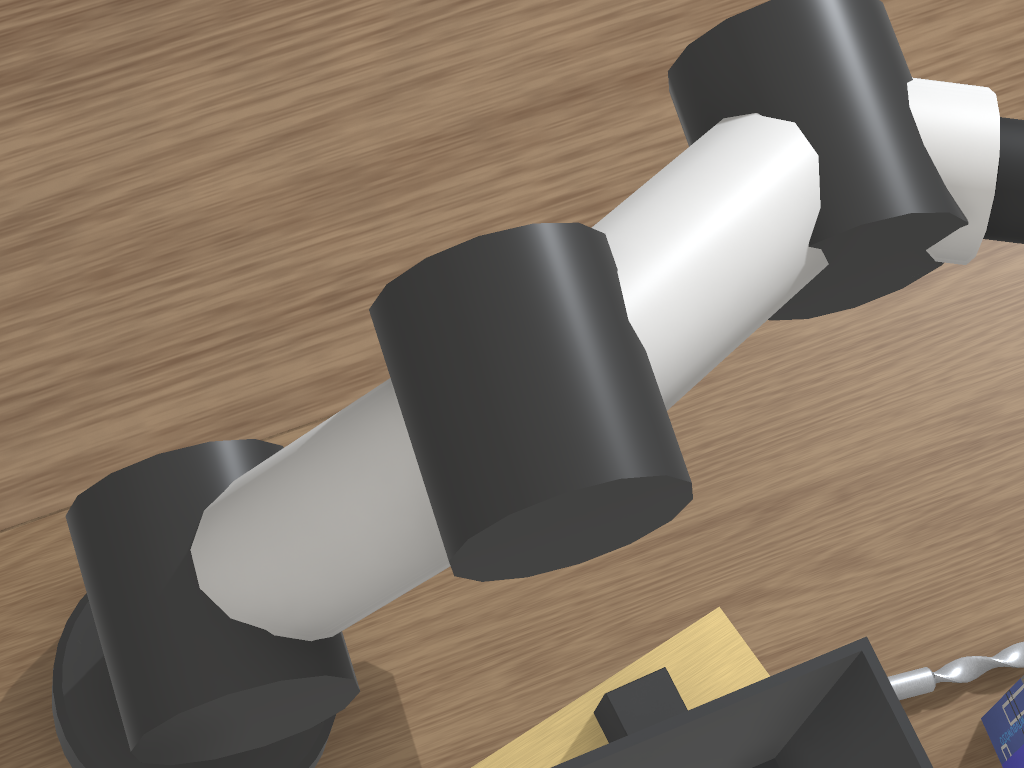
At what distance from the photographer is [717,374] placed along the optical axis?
1597 millimetres

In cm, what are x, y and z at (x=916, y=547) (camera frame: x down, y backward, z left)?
(8.0, -157.7, -19.7)

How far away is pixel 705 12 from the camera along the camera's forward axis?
2629 millimetres

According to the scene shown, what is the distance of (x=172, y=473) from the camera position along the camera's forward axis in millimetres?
1334

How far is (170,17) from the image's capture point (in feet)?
8.38

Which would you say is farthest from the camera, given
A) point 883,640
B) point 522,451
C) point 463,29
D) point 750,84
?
point 463,29

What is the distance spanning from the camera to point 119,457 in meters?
2.41

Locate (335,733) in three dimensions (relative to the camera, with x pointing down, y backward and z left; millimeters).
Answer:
(162, -1499, 82)

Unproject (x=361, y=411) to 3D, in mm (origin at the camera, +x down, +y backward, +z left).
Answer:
(11, -1272, 59)

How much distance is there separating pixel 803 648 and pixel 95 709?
341 mm

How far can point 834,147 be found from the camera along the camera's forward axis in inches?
52.09

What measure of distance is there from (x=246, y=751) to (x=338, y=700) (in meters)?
0.11

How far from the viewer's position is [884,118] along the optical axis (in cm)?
133.4

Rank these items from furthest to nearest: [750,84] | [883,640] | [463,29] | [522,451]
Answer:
1. [463,29]
2. [883,640]
3. [750,84]
4. [522,451]

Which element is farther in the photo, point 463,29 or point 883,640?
point 463,29

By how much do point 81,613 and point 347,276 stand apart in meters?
1.05

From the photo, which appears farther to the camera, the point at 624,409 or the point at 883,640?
the point at 883,640

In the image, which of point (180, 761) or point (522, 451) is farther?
point (180, 761)

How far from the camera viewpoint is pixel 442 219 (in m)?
2.52

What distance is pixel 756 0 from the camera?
2640 millimetres

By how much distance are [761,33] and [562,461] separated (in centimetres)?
24.5

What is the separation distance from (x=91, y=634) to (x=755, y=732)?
0.30 m

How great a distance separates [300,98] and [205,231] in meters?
0.14
